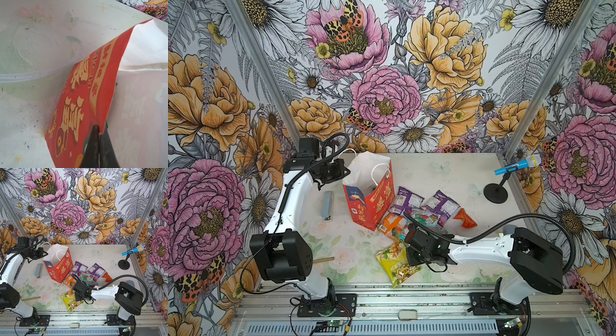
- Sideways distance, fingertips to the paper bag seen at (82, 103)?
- 2.1 centimeters left
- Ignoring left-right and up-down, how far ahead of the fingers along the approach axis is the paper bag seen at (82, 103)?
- approximately 4.4 centimeters
